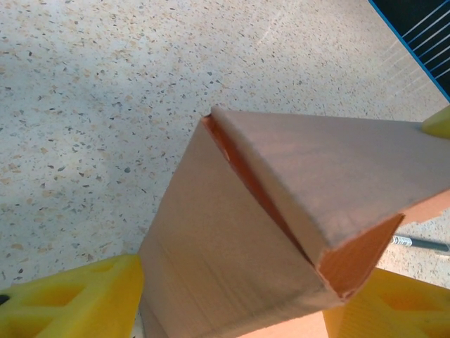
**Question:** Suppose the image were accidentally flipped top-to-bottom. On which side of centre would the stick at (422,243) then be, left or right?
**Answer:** right

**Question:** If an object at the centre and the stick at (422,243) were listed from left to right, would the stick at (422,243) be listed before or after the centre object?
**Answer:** after

